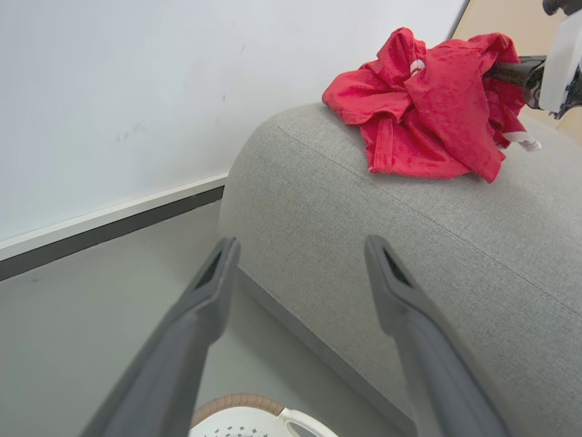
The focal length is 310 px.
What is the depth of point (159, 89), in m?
0.494
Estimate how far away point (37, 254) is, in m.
0.480
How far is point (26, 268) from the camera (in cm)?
47.7
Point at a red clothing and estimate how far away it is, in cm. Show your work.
Position in the image: (434, 117)
Edge pixels: (322, 98), (520, 109)
Apparent size = √((520 − 322)² + (109 − 98)²) = 198 px
True size ≈ 23.3 cm
Depth = focal length × true size ÷ apparent size = 310 × 23.3 ÷ 198 = 36.5 cm
